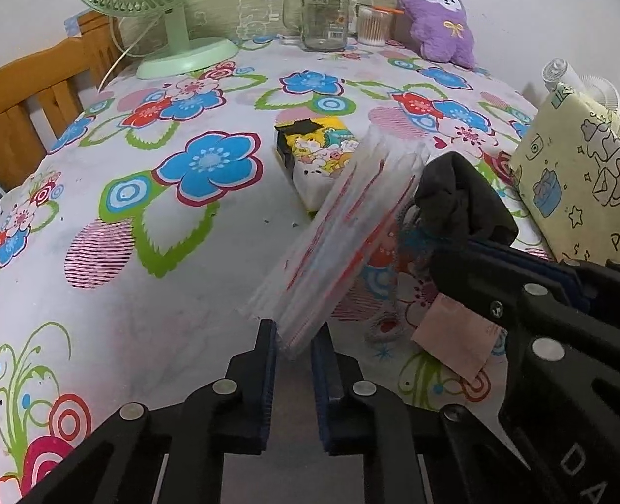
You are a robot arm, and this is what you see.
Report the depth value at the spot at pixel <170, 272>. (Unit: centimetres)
15.1

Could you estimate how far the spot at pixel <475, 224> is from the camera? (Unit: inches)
4.7

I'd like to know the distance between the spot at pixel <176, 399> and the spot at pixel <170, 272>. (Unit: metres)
0.069

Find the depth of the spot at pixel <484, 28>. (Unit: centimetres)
48.5

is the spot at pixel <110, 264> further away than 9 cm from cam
Yes

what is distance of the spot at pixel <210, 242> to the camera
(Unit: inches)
6.5

